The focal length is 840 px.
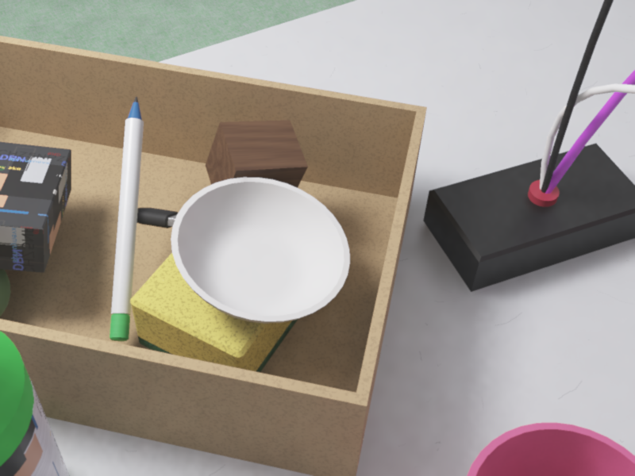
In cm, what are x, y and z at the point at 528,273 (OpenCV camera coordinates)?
(12.6, 2.1, 50.3)

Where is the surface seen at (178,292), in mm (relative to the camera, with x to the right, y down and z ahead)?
(-71, 28, 432)

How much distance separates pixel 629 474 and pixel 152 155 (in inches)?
13.91

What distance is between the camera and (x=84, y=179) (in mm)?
537

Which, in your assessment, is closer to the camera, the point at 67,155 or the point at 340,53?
the point at 67,155

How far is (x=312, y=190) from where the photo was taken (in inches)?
21.17

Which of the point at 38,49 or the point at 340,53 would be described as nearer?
the point at 38,49

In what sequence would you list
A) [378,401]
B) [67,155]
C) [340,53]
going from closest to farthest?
[378,401] < [67,155] < [340,53]

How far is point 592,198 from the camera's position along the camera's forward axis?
0.503m

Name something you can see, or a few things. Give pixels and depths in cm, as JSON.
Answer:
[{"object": "block", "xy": [256, 152], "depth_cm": 45.2}, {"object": "pen", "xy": [127, 226], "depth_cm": 45.2}, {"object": "plug", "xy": [156, 217], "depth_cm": 45.8}, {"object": "bowl", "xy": [259, 250], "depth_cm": 44.3}]

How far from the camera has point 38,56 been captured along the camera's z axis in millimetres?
513

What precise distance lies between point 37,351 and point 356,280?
0.187 m

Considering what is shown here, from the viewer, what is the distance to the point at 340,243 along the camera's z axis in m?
0.433

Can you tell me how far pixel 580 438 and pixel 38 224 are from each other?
0.274 meters

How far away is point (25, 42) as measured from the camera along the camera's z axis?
0.511 m

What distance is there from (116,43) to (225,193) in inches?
60.05

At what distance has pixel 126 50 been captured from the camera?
1842mm

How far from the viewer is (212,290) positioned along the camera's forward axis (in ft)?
1.370
